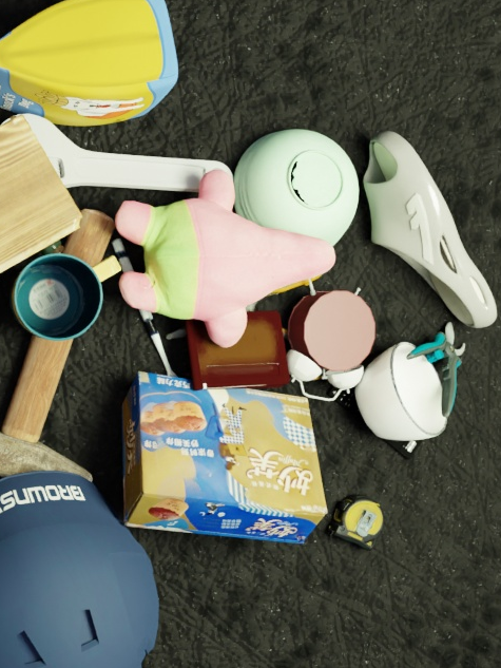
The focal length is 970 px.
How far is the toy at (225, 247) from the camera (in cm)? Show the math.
Opposite edges: (115, 216), (334, 262)
Real size across the view ~ 23.8 cm
Size in the image = sqrt((334 - 115)**2 + (262 - 216)**2) = 224 px
Depth = focal length * real size / size in the image = 970 * 23.8 / 224 = 103.1 cm
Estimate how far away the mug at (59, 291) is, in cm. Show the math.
Opposite edges: (19, 272), (120, 272)
Real size across the view ~ 10.0 cm
Size in the image = 120 - 19 = 101 px
Depth = focal length * real size / size in the image = 970 * 10.0 / 101 = 96.0 cm
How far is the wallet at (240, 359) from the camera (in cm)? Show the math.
Opposite edges: (188, 350), (286, 350)
Real size across the view ~ 10.8 cm
Size in the image = 286 - 188 = 98 px
Depth = focal length * real size / size in the image = 970 * 10.8 / 98 = 106.9 cm
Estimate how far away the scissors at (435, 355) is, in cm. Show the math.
Opposite edges: (412, 349), (451, 413)
Real size across the view ~ 8.9 cm
Size in the image = sqrt((451 - 412)**2 + (413 - 349)**2) = 75 px
Depth = focal length * real size / size in the image = 970 * 8.9 / 75 = 115.1 cm
